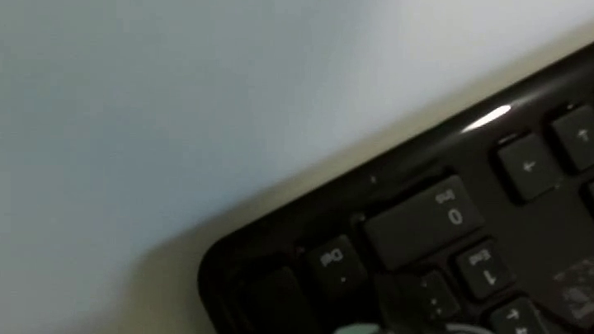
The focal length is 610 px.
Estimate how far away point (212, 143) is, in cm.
19.1
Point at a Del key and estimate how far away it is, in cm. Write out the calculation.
Location: (333, 264)
Edge pixels: (323, 245), (350, 291)
Span in pixels = √((350 - 323)² + (291 - 245)²) = 53 px
Physical span ≈ 1.5 cm
Depth = focal length · physical span / span in pixels = 610 · 1.5 / 53 = 17.3 cm
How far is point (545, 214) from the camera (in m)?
0.18
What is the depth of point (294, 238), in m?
0.18
